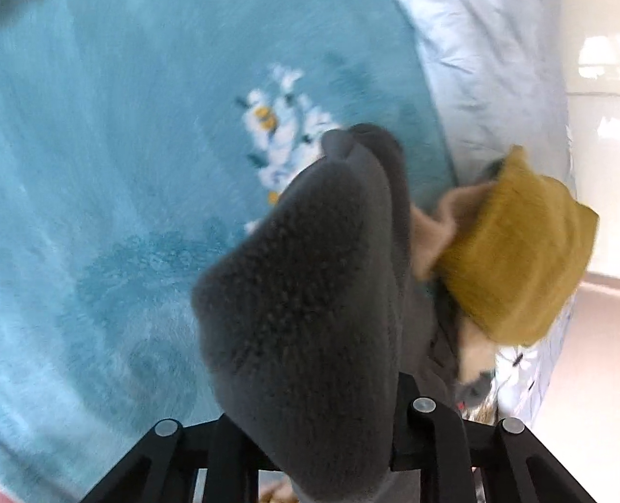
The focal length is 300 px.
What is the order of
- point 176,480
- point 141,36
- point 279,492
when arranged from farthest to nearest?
point 279,492
point 141,36
point 176,480

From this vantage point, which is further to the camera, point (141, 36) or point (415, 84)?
point (415, 84)

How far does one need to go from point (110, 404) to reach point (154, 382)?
0.059 metres

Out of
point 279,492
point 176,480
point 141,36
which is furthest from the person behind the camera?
point 279,492

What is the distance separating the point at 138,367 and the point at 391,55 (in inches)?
18.98

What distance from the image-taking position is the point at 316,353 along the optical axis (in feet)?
0.197

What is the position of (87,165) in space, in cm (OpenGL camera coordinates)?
(-19.5, 7.5, -19.7)

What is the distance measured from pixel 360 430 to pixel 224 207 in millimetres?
242

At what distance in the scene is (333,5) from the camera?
0.296 meters

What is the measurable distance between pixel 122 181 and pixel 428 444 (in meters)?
0.274

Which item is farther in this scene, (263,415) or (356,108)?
(356,108)

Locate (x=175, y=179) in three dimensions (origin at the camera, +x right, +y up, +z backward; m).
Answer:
(-0.122, 0.064, -0.243)

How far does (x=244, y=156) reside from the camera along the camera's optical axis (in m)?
0.274

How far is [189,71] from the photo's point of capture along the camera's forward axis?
0.764 feet

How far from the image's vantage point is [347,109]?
1.071 ft

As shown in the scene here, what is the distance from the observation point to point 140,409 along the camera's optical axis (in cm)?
23.0

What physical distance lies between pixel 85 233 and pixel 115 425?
7.54 inches

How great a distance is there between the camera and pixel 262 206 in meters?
0.286

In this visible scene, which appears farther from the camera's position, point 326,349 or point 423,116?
point 423,116

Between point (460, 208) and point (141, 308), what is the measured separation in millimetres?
359

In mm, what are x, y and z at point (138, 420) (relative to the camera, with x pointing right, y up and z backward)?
(-176, -168, -227)

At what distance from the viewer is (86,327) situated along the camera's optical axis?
0.208m

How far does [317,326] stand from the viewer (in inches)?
2.40
